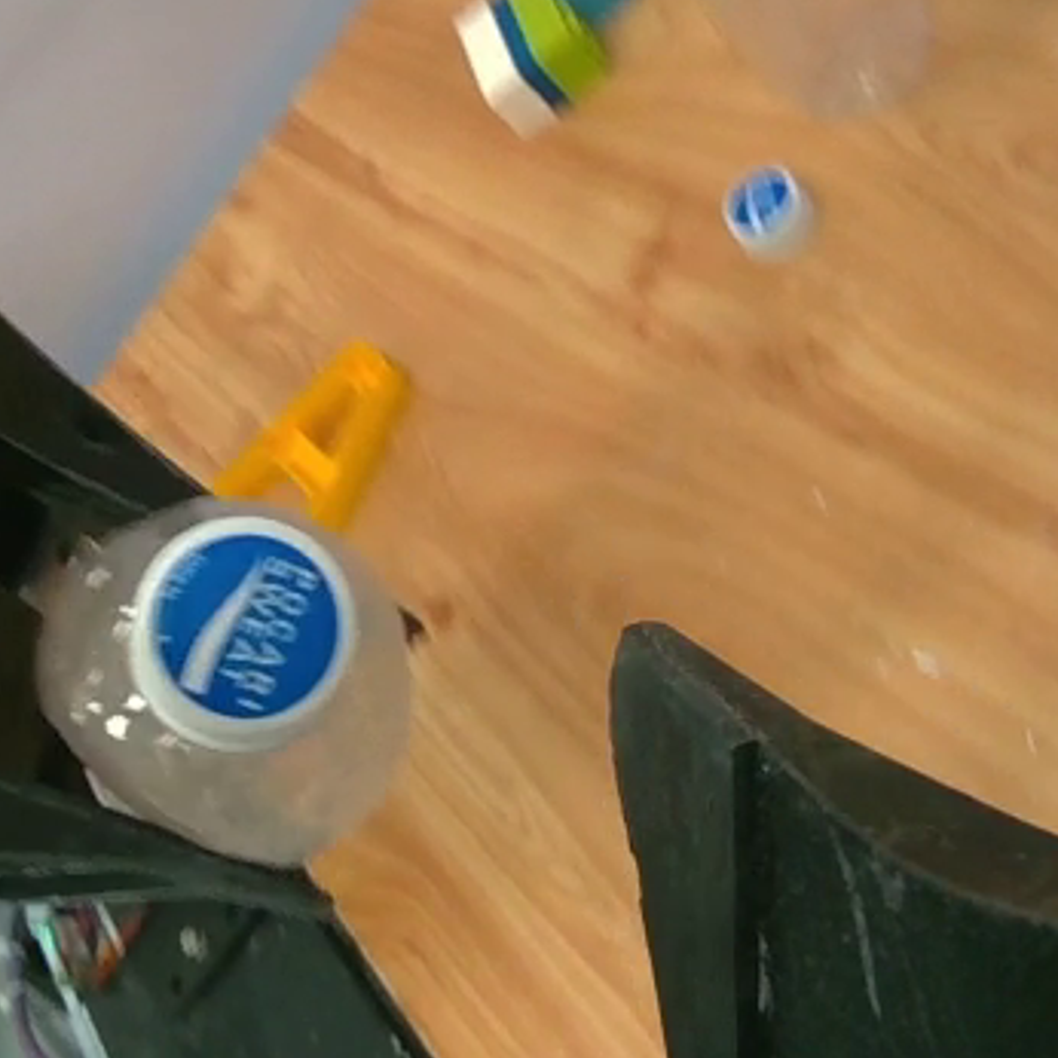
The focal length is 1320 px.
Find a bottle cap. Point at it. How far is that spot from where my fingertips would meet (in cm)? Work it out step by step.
Where the fingertips would meet: at (295, 635), depth ≈ 14.9 cm
Bottle cap: at (240, 649), depth ≈ 16.9 cm
Forward = object depth − fingertip depth = 16.9 − 14.9 = 2.0 cm
Right of the fingertips ≈ -0.8 cm
Down from the fingertips ≈ 0.4 cm
Straight-line distance = √(forward² + right² + down²) = √(2.0² + (-0.8)² + 0.4²) = 2.2 cm
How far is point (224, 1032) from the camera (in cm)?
52.5
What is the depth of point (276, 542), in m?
0.17
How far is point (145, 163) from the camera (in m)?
0.79
